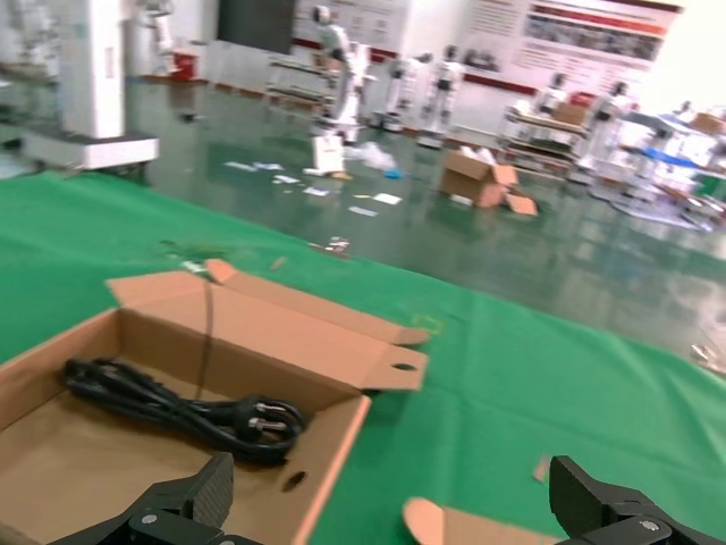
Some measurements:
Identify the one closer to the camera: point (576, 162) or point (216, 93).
point (576, 162)
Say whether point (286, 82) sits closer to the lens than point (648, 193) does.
no
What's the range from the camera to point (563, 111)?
approx. 5.40 m
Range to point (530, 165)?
approx. 5.59 m
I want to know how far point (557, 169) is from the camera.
approx. 5.52 m
